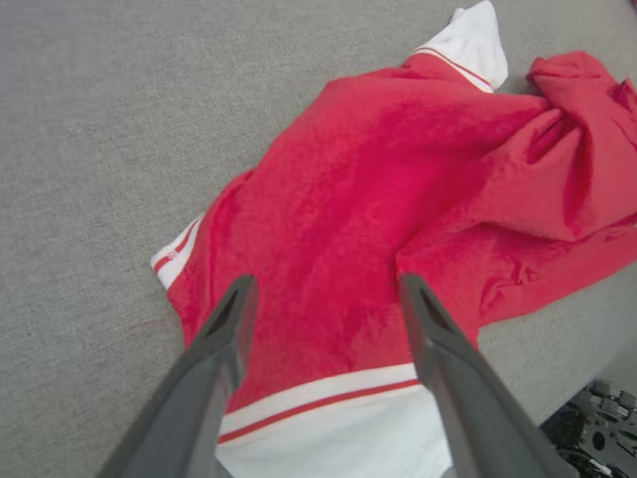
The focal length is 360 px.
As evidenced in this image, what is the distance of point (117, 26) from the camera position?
0.226 metres

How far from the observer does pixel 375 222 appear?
205 millimetres

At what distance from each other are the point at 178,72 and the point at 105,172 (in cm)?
7.6

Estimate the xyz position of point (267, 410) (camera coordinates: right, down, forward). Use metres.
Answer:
(-0.025, 0.086, 0.174)

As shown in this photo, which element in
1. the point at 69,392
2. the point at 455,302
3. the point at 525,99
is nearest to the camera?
the point at 69,392

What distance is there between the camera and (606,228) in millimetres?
242

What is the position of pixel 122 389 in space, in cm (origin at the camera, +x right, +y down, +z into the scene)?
(-9.2, 7.1, 16.6)

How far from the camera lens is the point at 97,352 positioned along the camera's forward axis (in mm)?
168

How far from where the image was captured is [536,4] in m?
0.333

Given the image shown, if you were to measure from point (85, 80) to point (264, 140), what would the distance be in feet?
0.346

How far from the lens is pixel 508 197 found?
19.6 centimetres

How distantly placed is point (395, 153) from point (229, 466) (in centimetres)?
18.7

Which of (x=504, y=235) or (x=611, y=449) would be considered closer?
(x=504, y=235)

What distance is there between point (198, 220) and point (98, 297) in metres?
0.060

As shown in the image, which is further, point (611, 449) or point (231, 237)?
point (611, 449)

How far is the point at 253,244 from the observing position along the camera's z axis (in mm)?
179

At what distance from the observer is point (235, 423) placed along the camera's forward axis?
0.169 m

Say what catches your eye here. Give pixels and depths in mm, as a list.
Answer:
- red cloth (338, 221): 196 mm
